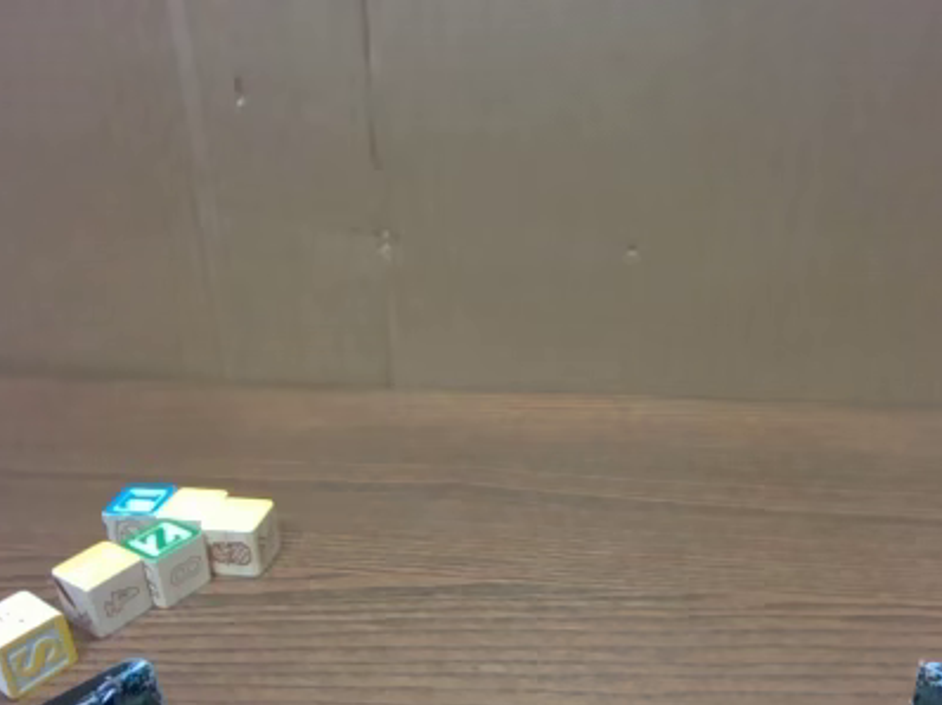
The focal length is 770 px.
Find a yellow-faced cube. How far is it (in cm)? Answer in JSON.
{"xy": [20, 639], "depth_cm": 32.9}
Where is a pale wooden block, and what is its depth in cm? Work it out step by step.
Position in the image: (166, 545)
Edge pixels: (154, 523), (190, 592)
Apparent size = √((190 - 154)² + (592 - 523)²) = 78 px
Actual size ≈ 4.1 cm
Distance from the camera = focal length · actual size / apparent size = 770 · 4.1 / 78 = 40.5 cm
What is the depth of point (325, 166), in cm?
57.8
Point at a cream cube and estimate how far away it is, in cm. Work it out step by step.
Position in the image: (98, 578)
Edge pixels: (85, 550), (124, 626)
Apparent size = √((124 - 85)² + (626 - 550)²) = 85 px
Actual size ≈ 4.2 cm
Distance from the camera = focal length · actual size / apparent size = 770 · 4.2 / 85 = 38.0 cm
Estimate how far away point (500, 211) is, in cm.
57.9
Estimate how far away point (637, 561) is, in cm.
42.8
